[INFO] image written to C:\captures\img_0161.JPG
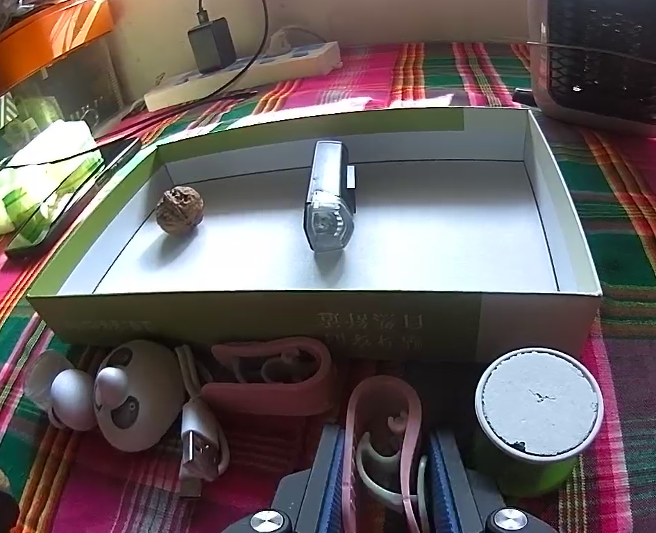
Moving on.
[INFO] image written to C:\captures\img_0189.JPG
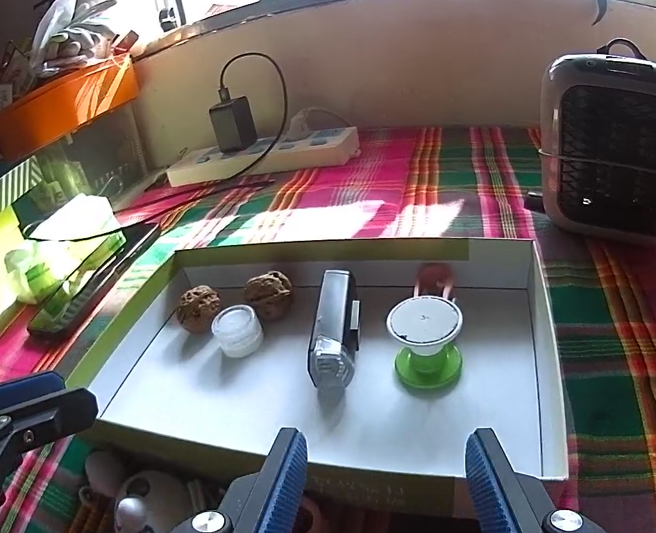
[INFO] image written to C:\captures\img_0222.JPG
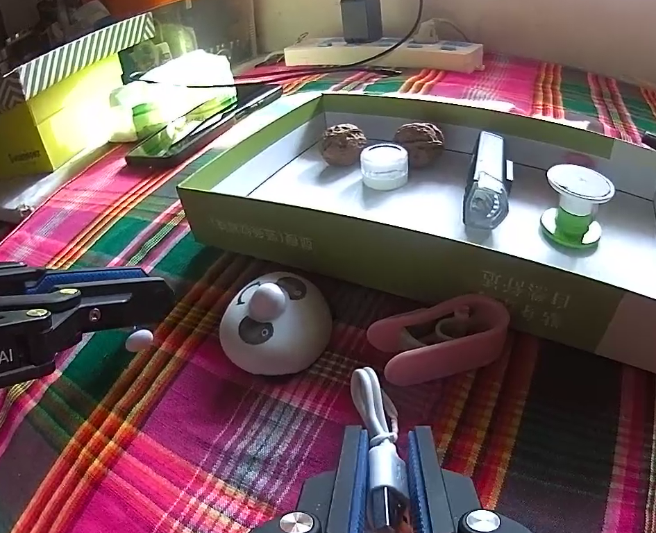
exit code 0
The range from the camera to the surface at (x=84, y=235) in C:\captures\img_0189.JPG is 16 inches.
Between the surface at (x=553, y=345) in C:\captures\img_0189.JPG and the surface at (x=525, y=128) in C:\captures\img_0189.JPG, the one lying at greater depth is the surface at (x=525, y=128) in C:\captures\img_0189.JPG.
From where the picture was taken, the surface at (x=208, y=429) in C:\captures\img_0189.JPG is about 8 inches away.
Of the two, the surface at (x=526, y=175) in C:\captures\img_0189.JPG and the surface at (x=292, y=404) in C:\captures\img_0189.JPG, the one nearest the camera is the surface at (x=292, y=404) in C:\captures\img_0189.JPG.
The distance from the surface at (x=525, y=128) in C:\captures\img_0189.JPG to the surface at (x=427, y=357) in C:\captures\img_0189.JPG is 18 inches.
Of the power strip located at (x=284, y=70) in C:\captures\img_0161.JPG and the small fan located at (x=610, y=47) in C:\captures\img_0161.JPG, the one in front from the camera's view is the small fan.
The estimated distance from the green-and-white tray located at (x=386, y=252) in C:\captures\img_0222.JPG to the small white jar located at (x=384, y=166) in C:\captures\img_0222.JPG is 4 inches.
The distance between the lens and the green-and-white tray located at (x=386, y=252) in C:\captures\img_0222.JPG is 6 inches.
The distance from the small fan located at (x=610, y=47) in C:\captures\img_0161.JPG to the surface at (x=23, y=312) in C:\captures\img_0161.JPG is 17 inches.
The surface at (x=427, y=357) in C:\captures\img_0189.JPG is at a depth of 7 inches.
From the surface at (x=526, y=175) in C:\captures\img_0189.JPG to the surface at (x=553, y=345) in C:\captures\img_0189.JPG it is 11 inches.
